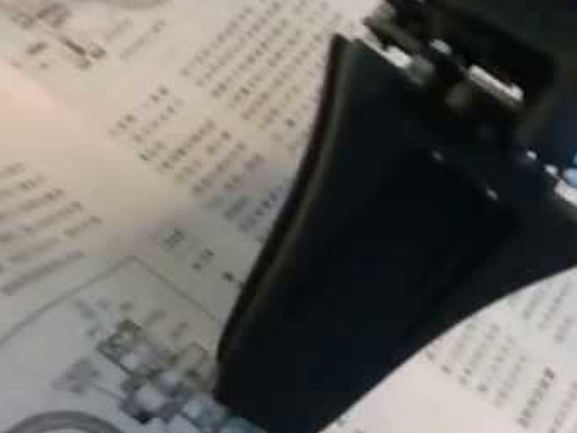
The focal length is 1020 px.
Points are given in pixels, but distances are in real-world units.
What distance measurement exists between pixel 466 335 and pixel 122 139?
0.365 feet

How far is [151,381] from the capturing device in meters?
0.25

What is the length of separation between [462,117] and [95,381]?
0.12 metres

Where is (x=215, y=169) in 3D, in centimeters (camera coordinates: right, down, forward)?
(-2.0, -1.3, 28.7)

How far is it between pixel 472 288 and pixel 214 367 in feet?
0.29

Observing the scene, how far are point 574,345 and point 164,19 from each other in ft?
0.52

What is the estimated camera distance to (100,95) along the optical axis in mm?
294

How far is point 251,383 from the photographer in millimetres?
226

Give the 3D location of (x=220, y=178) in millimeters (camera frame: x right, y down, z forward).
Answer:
(-19, -11, 286)

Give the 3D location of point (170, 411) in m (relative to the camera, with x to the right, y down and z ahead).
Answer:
(-0.029, 0.047, 0.247)

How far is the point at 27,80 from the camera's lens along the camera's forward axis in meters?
0.29

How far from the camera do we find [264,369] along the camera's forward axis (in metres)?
0.22

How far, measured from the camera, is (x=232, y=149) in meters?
0.29

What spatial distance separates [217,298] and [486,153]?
0.11 metres

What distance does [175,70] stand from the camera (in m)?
0.31

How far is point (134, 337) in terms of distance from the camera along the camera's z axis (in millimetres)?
254

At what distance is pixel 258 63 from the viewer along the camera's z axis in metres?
0.31
